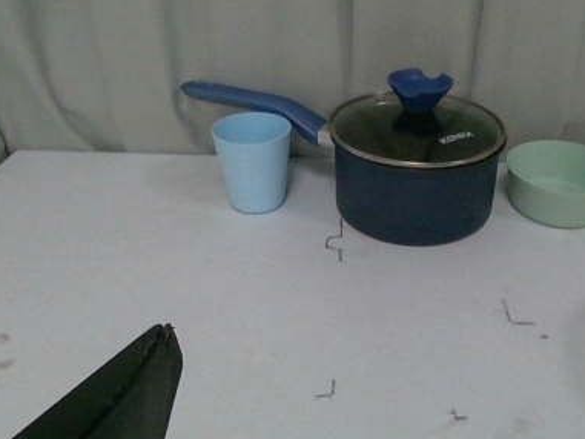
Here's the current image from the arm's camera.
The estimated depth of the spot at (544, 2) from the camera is 22.1 inches.
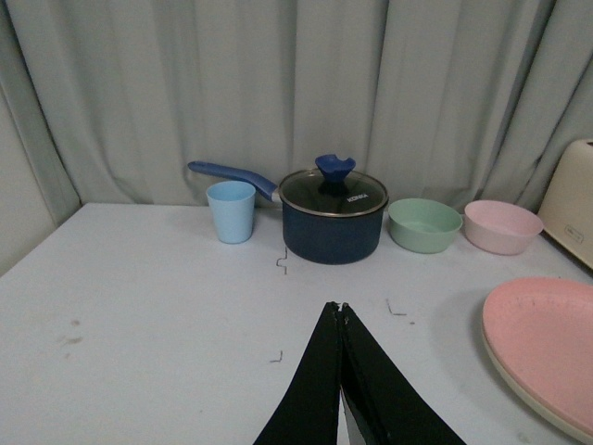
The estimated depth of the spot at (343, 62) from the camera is 21.1 inches.
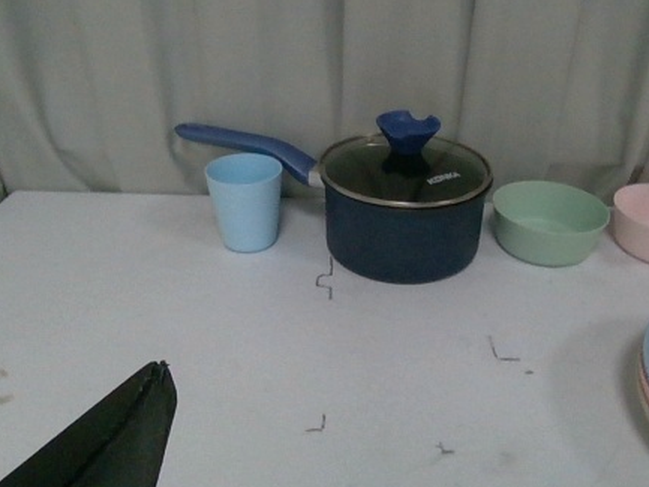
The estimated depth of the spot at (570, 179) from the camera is 26.9 inches.
